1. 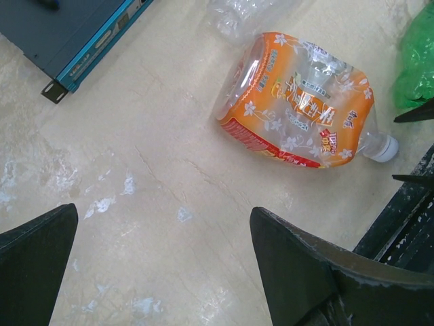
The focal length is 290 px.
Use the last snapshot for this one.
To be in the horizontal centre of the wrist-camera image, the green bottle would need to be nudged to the left.
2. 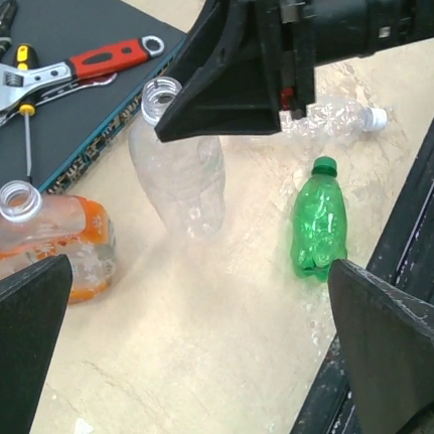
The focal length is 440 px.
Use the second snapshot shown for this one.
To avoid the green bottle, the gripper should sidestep left.
